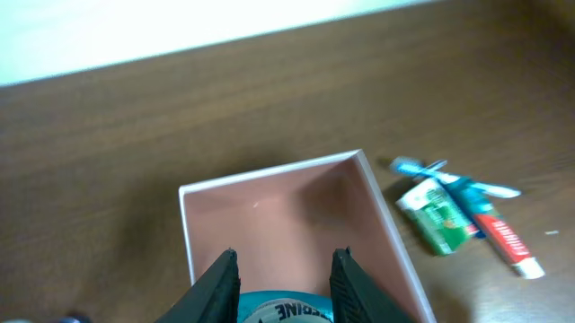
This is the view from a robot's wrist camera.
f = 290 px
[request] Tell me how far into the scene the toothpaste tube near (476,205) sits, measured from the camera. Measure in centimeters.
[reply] 39.2 cm
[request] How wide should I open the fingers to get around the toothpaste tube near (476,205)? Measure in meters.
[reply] 0.030 m
